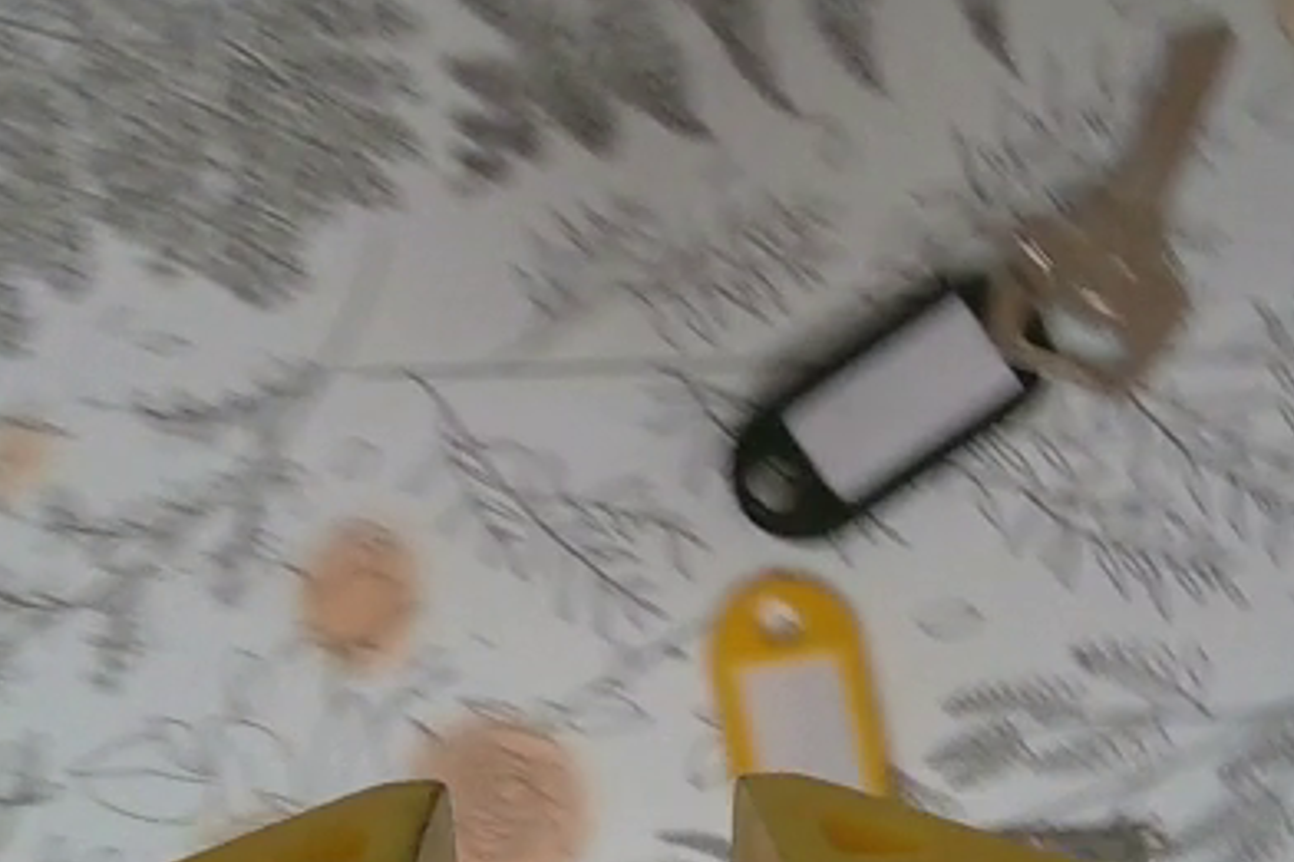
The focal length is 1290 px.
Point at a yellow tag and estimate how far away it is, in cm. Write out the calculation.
Location: (790, 658)
Edges: (719, 704), (871, 673)
Span in the image = sqrt((871 - 719)**2 + (704 - 673)**2) = 155 px
Physical span ~ 2.2 cm
Depth = focal length * physical span / span in the image = 1290 * 2.2 / 155 = 18.3 cm
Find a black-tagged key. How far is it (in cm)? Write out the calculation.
Location: (922, 384)
Edges: (740, 505), (993, 337)
Span in the image = sqrt((993 - 740)**2 + (505 - 337)**2) = 304 px
Physical span ~ 4.2 cm
Depth = focal length * physical span / span in the image = 1290 * 4.2 / 304 = 17.8 cm
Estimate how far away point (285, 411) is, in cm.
20.6
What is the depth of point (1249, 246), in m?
0.172
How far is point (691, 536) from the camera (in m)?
0.189
